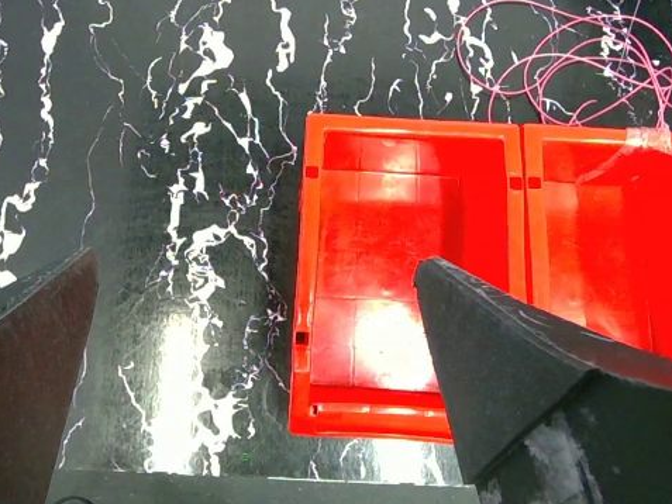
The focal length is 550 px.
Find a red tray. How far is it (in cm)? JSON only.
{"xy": [400, 192], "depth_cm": 37.7}
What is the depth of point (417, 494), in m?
0.34
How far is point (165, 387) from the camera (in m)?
0.35
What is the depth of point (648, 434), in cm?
6.3
